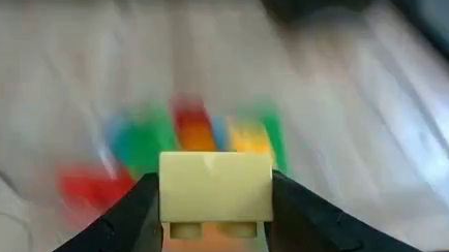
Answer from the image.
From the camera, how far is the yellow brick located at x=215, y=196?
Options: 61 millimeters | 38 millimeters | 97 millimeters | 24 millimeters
97 millimeters
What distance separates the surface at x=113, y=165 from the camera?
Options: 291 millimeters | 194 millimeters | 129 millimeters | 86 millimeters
291 millimeters
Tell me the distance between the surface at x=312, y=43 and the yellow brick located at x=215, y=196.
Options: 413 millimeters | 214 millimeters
413 millimeters
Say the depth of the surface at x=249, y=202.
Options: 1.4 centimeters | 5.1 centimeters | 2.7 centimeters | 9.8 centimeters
9.8 centimeters
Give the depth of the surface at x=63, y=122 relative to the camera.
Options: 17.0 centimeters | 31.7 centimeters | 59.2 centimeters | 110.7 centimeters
31.7 centimeters
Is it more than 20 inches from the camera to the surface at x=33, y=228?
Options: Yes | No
No
